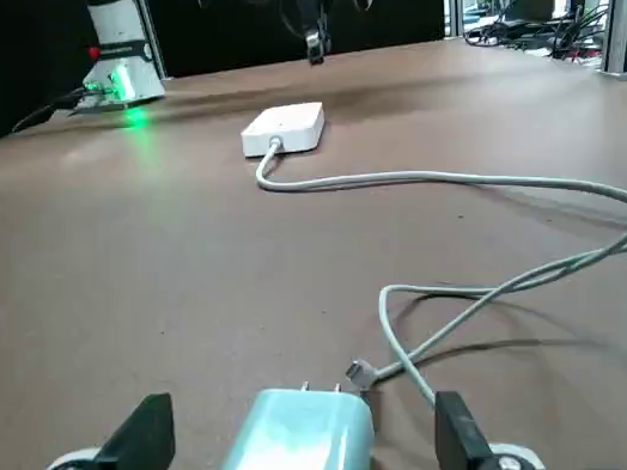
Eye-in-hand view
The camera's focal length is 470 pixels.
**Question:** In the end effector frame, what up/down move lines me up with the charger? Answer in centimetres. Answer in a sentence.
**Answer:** You need 0.8 cm down.

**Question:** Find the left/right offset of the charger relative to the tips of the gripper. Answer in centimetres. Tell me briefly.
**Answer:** Approximately 0.2 cm left.

